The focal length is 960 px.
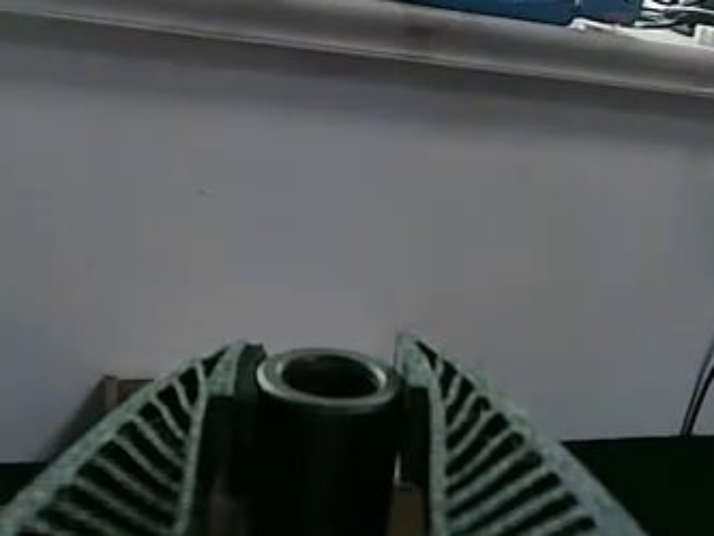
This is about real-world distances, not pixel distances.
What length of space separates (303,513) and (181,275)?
411 mm

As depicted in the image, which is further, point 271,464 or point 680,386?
point 680,386

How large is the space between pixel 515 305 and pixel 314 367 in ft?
1.548

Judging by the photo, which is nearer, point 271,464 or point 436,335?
point 271,464

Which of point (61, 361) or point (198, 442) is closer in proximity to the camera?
point (198, 442)

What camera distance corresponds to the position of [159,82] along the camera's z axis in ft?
1.590

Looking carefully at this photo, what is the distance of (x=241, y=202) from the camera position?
0.522 metres

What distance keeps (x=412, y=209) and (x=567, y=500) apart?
45.6 cm

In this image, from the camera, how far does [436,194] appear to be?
0.552 metres

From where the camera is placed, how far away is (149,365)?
0.540 metres

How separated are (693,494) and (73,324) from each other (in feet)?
1.253

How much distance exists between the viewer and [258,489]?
12.9 centimetres

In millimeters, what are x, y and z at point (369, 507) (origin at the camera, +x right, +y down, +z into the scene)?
(2, 31, 128)

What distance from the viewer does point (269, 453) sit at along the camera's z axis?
0.126m

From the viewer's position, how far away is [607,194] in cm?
58.2

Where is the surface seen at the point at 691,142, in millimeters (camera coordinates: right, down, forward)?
(204, -77, 584)

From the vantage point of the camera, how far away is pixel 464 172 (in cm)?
55.2

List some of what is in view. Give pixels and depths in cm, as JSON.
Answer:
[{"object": "black sleeve", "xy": [320, 498], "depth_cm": 12.5}]
